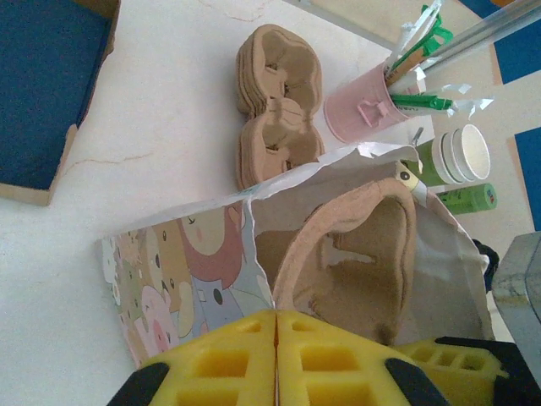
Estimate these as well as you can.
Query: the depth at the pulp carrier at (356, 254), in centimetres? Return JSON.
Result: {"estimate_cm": 20}
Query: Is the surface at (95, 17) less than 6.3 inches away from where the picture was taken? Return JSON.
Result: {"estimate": false}
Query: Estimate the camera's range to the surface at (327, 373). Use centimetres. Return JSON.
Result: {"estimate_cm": 6}
